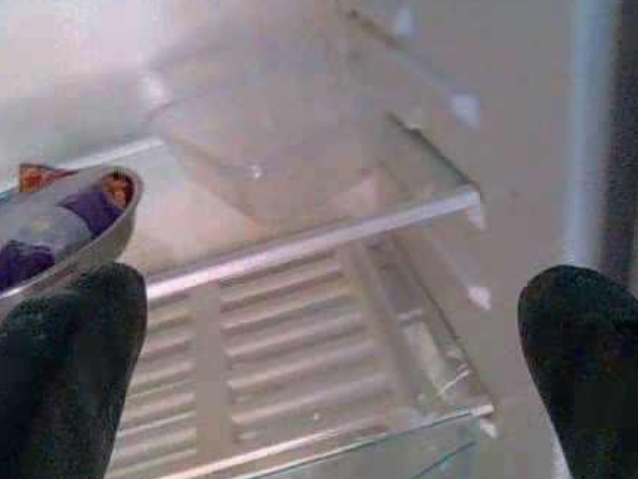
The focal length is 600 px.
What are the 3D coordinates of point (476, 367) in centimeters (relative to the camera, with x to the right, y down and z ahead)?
(11.3, 9.2, 43.3)

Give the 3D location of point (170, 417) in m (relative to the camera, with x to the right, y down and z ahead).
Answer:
(-0.115, 0.139, 0.459)

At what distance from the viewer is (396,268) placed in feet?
1.760

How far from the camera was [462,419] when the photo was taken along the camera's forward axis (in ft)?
1.418

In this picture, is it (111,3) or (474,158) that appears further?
(111,3)

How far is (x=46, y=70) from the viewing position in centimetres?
49.2

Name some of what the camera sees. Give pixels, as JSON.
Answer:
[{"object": "clear plastic box", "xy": [263, 144]}]

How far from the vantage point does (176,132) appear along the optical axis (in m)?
0.477

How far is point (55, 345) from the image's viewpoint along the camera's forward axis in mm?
68

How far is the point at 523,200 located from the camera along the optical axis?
274mm

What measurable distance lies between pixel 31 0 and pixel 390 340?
0.383 metres

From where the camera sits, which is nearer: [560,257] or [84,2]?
[560,257]

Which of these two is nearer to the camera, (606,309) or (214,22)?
(606,309)

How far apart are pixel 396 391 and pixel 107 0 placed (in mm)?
372

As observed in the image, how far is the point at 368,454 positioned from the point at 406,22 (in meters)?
0.307

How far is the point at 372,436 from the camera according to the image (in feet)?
1.373

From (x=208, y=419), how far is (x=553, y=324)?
1.303 feet

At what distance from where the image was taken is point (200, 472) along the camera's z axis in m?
0.419
